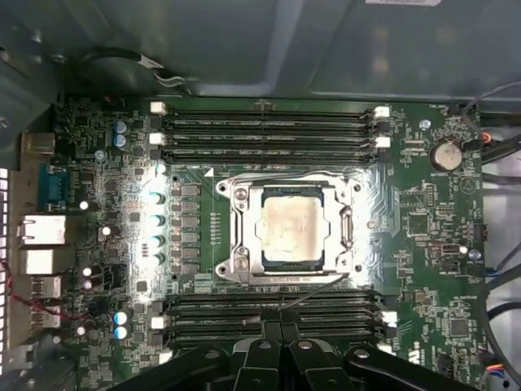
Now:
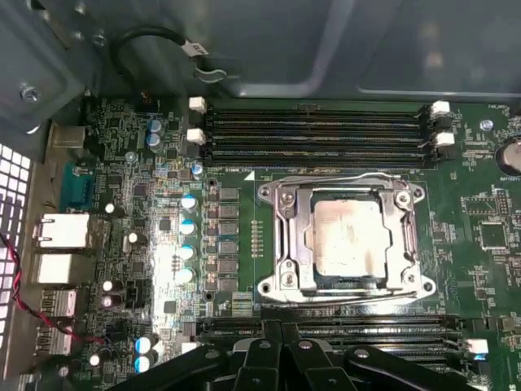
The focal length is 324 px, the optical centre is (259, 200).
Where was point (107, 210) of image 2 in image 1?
[82, 207]
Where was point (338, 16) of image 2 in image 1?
[279, 43]
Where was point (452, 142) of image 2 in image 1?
[387, 145]
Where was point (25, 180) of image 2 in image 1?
[5, 189]
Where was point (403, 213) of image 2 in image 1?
[342, 206]
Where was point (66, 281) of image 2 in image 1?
[50, 272]
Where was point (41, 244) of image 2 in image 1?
[26, 242]
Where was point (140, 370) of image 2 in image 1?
[119, 336]
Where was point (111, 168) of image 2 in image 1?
[83, 165]
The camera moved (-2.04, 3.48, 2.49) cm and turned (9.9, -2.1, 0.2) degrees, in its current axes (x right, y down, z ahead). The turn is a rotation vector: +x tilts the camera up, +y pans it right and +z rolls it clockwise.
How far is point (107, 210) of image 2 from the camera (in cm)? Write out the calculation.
In image 1: (82, 207)
Lens distortion: small
Without the rotation = (82, 207) rotated by (-9.9, 2.1, -0.2) degrees = (94, 264)
Shift in y = 264 - 210 = 54 px
Pixels from centre = 264 - 200 = 64 px
Depth = (focal length × move down - pixels from centre × move ahead) / shift = (324 × 3.48 - 64 × 2.49) / 54 = (1127.52 - 159.36) / 54 = 968.16 / 54 = 17.9 cm
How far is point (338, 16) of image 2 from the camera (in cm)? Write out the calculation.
In image 1: (279, 43)
Lens distortion: small
Without the rotation = (279, 43) rotated by (-9.9, 2.1, -0.2) degrees = (289, 107)
Shift in y = 107 - 16 = 91 px
Pixels from centre = 107 - 200 = -93 px
Depth = (focal length × move down - pixels from centre × move ahead) / shift = (324 × 3.48 - (-93) × 2.49) / 91 = (1127.52 - (-231.57)) / 91 = 1359.09 / 91 = 14.9 cm
